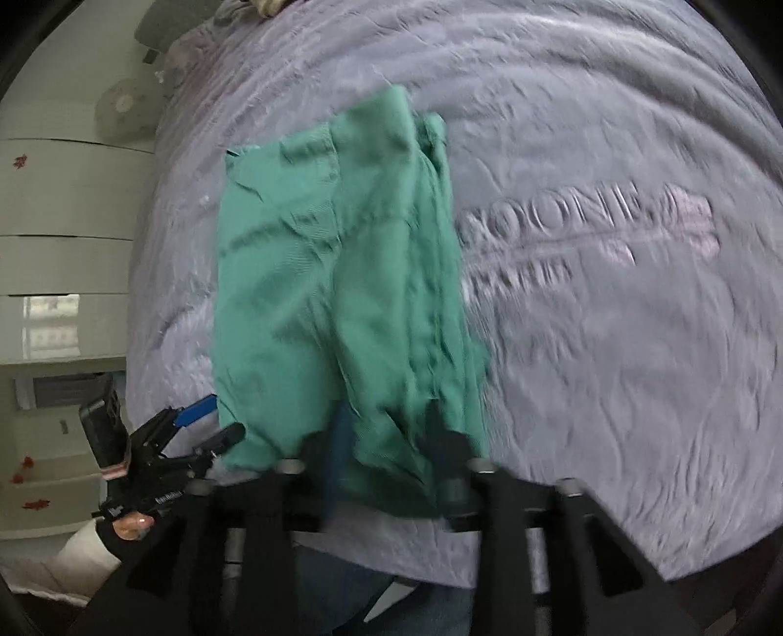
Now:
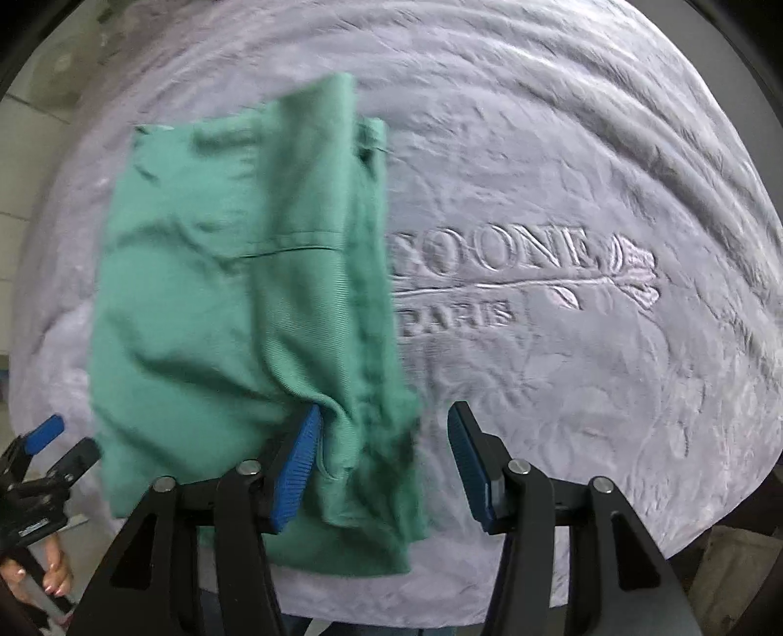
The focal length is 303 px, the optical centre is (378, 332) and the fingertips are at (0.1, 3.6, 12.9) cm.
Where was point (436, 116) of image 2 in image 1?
[483, 101]
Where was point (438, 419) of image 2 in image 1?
[508, 369]
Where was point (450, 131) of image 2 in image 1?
[497, 112]
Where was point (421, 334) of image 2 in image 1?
[490, 294]
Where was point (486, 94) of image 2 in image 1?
[523, 70]
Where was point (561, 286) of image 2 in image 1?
[615, 242]
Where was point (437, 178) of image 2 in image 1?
[492, 157]
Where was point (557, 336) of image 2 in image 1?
[613, 291]
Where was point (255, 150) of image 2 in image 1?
[335, 155]
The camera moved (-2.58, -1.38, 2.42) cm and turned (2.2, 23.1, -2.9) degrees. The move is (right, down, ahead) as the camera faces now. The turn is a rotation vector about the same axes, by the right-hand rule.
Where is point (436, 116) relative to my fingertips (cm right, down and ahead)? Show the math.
Same point in image 1: (483, 101)
Lens distortion: too large to triangulate
Depth by eye ≈ 16.2 cm
Right of the camera ≈ 3.9 cm
Down from the camera ≈ -14.5 cm
Offset = (right, down, depth) - fingertips = (3.9, -14.5, 16.2) - (0.1, 3.6, 12.9) = (3.8, -18.1, 3.3) cm
Between the fingers? no
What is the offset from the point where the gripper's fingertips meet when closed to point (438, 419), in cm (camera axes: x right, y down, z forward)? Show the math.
Same point in image 1: (508, 369)
Lens distortion: too large to triangulate
Depth by eye ≈ 14.0 cm
Right of the camera ≈ 2.9 cm
Down from the camera ≈ 4.2 cm
Offset = (right, down, depth) - fingertips = (2.9, 4.2, 14.0) - (0.1, 3.6, 12.9) = (2.8, 0.6, 1.1) cm
Between the fingers? maybe
